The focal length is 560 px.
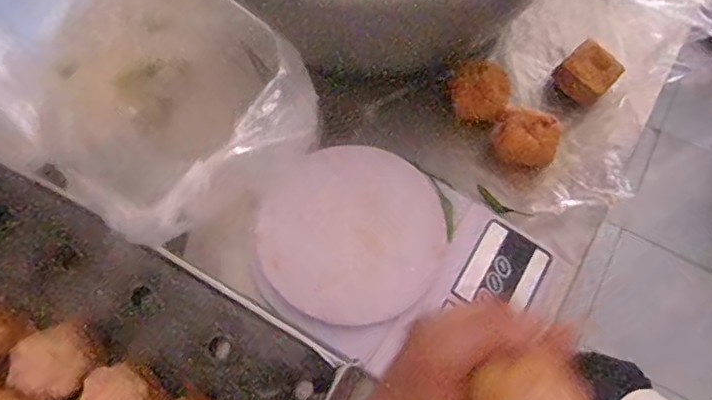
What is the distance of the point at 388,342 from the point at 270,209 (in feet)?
0.41

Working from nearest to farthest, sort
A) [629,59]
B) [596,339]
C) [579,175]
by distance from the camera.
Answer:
[579,175] < [629,59] < [596,339]

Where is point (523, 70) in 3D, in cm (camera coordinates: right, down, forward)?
(15.2, -11.7, 50.0)

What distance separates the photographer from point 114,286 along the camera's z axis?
0.41 metres

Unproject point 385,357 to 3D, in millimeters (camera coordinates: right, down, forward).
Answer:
(20, 109, 383)

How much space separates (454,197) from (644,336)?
0.99 meters

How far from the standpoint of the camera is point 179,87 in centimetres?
48.8

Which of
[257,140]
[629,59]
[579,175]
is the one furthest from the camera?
[629,59]

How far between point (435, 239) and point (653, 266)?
1059 millimetres

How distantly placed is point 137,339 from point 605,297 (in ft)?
3.63

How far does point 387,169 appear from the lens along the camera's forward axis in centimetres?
42.1

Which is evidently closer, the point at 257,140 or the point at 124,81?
the point at 257,140

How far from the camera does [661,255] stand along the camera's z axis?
4.157 ft

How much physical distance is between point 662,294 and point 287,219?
1.14 meters

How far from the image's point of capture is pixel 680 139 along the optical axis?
4.635ft

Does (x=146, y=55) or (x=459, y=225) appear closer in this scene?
(x=459, y=225)

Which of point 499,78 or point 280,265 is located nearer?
point 280,265

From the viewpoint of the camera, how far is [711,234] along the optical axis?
4.239 feet

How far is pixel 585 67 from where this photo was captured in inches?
18.47

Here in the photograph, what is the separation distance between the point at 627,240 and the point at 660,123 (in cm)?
36.6

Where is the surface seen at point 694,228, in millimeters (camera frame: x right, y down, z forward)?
(801, 68, 1295)

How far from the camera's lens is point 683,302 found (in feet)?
4.05

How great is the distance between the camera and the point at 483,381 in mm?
205
